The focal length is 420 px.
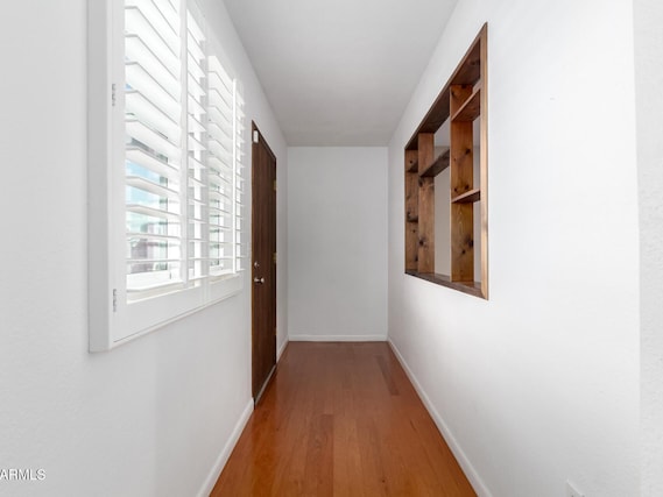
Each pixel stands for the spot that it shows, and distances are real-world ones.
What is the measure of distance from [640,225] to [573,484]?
3.26 ft

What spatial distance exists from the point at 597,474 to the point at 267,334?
2.89m

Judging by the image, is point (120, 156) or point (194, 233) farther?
point (194, 233)

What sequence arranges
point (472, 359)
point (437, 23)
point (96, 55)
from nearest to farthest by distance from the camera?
point (96, 55) → point (472, 359) → point (437, 23)

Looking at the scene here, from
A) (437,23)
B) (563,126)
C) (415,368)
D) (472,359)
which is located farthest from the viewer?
(415,368)

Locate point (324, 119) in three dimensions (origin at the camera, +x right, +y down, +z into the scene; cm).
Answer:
(-7, -131, 429)

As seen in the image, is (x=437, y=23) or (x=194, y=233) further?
(x=437, y=23)

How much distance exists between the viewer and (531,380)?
58.5 inches

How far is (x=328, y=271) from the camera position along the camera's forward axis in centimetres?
545

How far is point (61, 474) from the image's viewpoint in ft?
3.06

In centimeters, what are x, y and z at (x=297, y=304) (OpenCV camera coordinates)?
(-43, 72, 543)

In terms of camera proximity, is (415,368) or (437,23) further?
(415,368)

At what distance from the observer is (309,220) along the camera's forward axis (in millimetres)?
5437

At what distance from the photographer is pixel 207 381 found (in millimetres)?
2023

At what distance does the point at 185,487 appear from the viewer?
68.0 inches

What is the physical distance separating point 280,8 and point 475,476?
2.64m

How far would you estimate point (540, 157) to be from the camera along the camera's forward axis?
4.68ft

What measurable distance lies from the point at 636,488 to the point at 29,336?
136cm

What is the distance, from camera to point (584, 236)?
45.8 inches

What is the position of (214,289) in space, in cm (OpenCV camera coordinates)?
(-57, 20, 206)

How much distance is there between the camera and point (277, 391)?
11.3ft

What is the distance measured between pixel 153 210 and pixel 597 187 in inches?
50.2

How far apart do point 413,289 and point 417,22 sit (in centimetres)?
213
